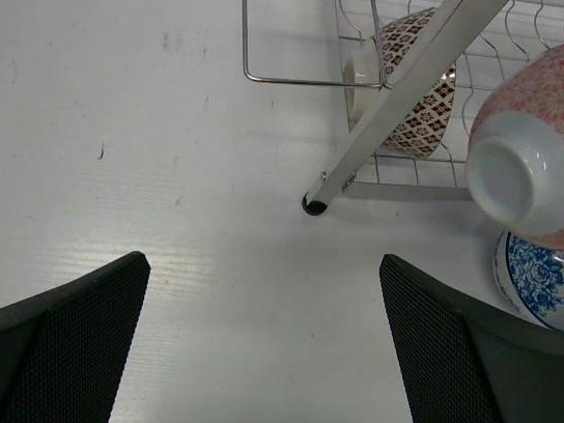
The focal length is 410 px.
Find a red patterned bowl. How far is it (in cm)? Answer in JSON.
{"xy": [539, 161], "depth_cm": 18.3}
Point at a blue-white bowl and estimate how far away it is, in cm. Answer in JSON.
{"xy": [557, 288], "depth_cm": 37.9}
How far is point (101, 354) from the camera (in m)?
0.112
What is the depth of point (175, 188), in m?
0.357
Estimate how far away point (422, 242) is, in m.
0.385
